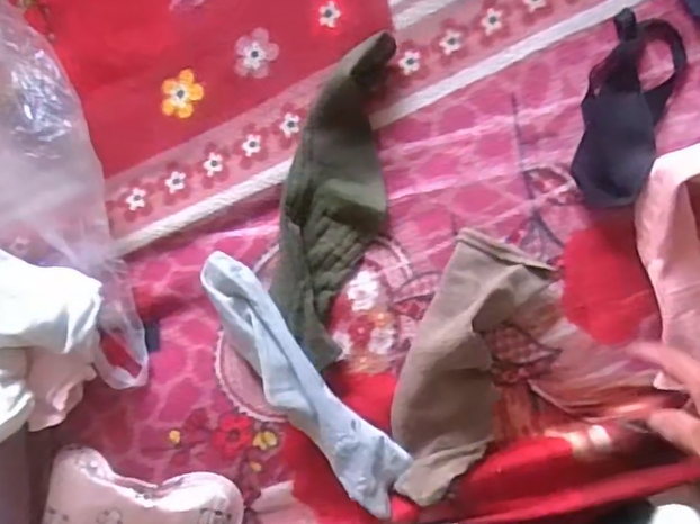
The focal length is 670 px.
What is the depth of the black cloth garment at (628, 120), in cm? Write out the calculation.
Edge pixels: (656, 19), (592, 206)
Real size: about 15.0 cm
Size in the image = sqrt((656 - 592)^2 + (206 - 19)^2) = 198 px
Depth = focal length * real size / size in the image = 670 * 15.0 / 198 = 50.8 cm
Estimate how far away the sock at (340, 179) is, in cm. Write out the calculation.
Edge pixels: (367, 38), (322, 370)
Real size: about 26.3 cm
Size in the image = sqrt((367 - 322)^2 + (370 - 38)^2) = 335 px
Depth = focal length * real size / size in the image = 670 * 26.3 / 335 = 52.6 cm
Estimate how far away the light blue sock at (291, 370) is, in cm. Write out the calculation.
Edge pixels: (203, 270), (390, 488)
Real size: about 22.8 cm
Size in the image = sqrt((390 - 203)^2 + (488 - 270)^2) = 287 px
Depth = focal length * real size / size in the image = 670 * 22.8 / 287 = 53.2 cm
